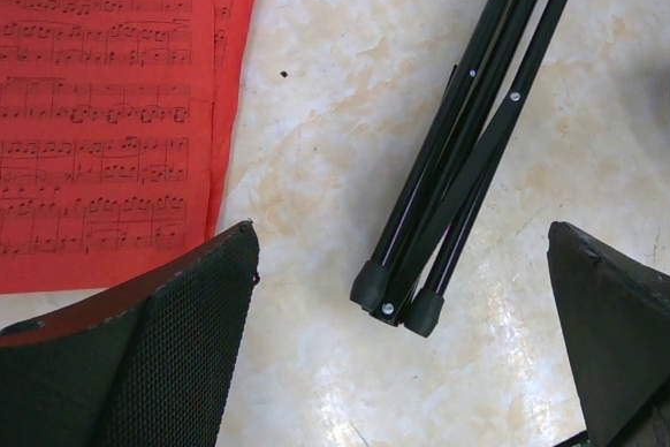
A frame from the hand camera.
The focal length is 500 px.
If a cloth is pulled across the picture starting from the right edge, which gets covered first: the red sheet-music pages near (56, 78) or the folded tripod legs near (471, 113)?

the folded tripod legs

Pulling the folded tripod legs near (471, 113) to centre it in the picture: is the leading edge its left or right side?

left

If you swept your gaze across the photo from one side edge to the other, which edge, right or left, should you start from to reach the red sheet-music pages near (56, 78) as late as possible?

right

